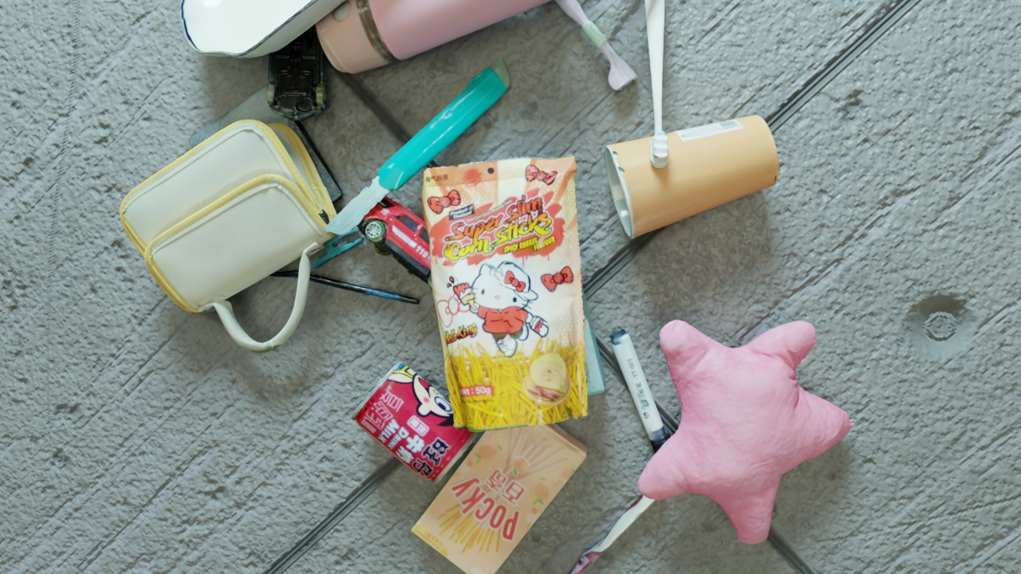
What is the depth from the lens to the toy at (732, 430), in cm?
60.3
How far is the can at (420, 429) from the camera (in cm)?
63.8
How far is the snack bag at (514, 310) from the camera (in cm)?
57.2
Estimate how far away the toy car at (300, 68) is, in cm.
63.1
